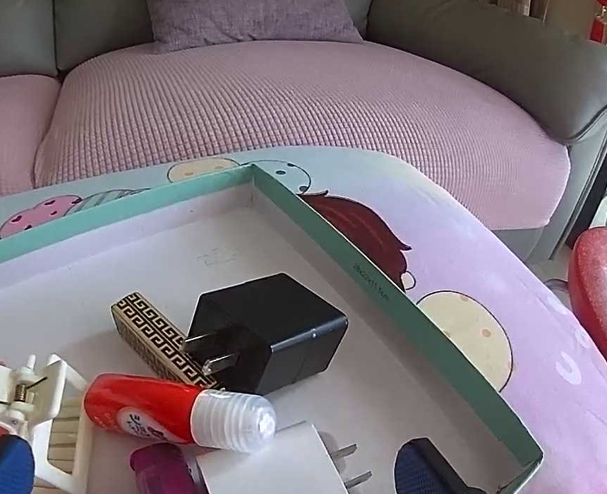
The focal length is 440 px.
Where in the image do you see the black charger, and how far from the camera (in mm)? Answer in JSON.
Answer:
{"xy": [274, 336], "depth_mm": 146}

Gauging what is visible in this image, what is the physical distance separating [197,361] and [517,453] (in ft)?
0.436

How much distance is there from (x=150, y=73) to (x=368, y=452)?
55.1cm

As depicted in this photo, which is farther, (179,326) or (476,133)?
(476,133)

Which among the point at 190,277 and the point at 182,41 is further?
the point at 182,41

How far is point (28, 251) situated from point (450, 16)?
94.2 cm

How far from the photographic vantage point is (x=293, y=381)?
0.543ft

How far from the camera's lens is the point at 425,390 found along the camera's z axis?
184mm

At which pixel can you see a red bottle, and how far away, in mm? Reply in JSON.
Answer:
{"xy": [161, 403], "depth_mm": 130}

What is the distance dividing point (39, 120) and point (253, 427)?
0.583 metres

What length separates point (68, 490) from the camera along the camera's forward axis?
11.6 cm

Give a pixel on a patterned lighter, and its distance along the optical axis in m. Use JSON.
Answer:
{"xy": [161, 336], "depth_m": 0.168}

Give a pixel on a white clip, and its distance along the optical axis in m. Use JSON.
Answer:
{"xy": [48, 414], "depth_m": 0.110}

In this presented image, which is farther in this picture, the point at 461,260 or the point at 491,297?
the point at 461,260

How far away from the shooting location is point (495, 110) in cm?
61.7

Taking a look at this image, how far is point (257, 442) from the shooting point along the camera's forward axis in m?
0.124

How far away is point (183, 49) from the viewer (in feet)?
2.145

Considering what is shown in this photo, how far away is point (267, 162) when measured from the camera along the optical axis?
1.120 ft

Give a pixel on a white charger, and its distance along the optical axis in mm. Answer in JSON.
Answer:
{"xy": [288, 492], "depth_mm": 119}

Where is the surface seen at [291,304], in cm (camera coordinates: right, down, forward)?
(-0.5, 2.3, 17.0)

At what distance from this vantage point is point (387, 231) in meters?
0.276

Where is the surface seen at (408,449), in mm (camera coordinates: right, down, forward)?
(28, 49, 99)

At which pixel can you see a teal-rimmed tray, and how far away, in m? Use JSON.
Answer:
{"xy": [338, 244], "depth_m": 0.227}
